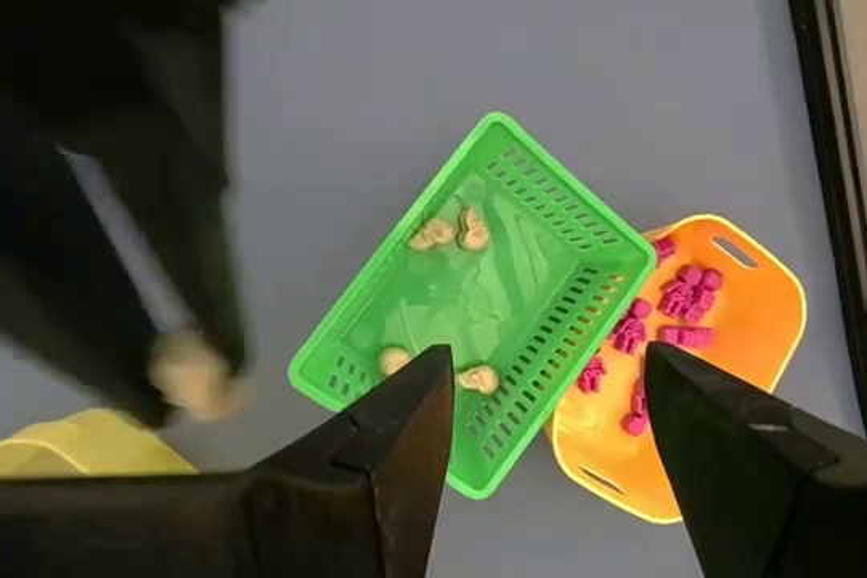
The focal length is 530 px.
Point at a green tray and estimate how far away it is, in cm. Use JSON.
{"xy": [521, 302], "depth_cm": 30.3}
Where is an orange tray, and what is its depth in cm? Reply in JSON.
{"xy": [609, 459], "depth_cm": 31.9}
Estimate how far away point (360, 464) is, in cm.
6.1
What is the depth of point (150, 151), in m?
0.077
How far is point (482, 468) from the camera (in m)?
0.262
